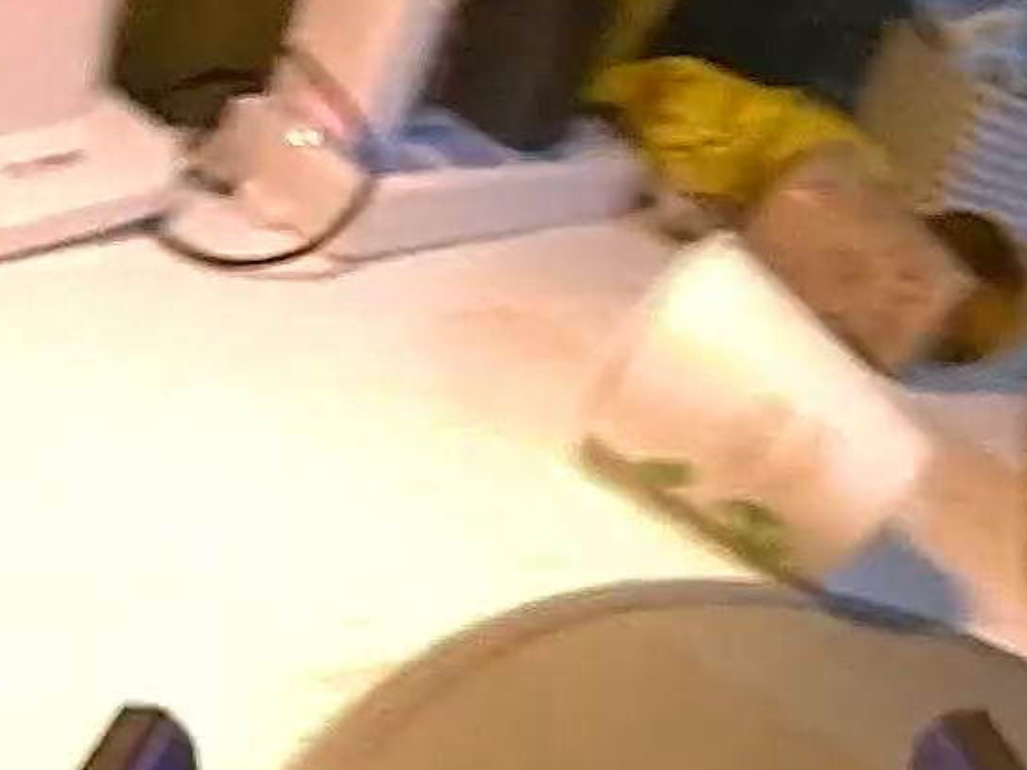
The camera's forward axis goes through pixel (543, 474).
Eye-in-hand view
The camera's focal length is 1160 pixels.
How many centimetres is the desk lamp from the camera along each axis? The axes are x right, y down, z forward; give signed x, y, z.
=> (-16.5, -9.0, 31.7)
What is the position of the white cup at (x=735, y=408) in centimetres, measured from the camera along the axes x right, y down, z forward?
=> (4.9, -0.6, 29.2)
